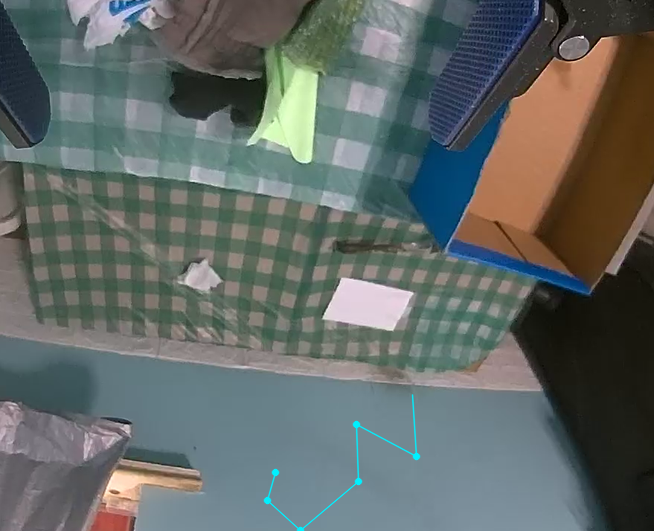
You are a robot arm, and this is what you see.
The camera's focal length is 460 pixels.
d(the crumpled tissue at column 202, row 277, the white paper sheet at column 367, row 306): 37.5 cm
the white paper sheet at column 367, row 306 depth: 103.9 cm
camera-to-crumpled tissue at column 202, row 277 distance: 90.1 cm
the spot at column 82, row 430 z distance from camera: 63.7 cm
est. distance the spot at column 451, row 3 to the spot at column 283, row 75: 18.3 cm
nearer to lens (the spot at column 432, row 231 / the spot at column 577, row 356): the spot at column 432, row 231
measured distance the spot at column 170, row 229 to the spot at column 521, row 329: 115.8 cm
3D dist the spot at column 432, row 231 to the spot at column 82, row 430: 61.3 cm
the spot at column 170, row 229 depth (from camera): 84.3 cm
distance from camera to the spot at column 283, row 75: 36.8 cm
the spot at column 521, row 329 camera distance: 143.3 cm
